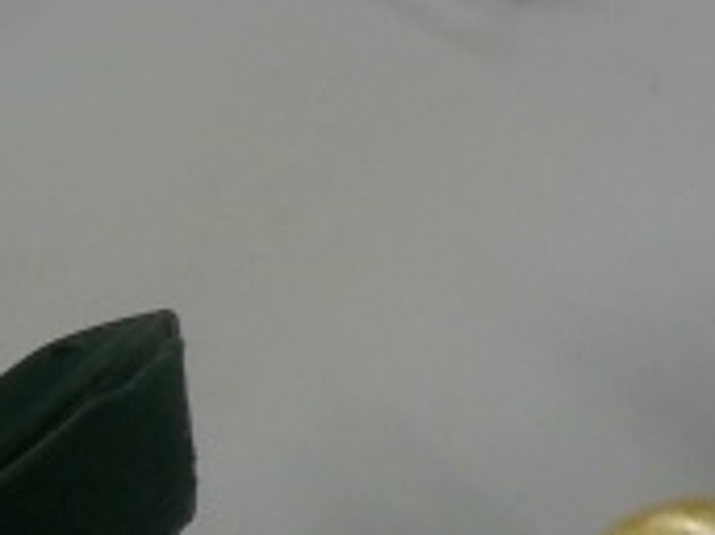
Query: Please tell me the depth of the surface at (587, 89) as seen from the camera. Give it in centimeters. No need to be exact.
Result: 22 cm from the camera.
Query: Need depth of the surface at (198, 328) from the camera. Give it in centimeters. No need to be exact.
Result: About 21 cm.
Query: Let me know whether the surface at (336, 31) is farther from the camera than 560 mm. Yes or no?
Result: No
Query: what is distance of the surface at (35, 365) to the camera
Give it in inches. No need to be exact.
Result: Around 3 in.
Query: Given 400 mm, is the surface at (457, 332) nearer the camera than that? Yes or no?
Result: Yes
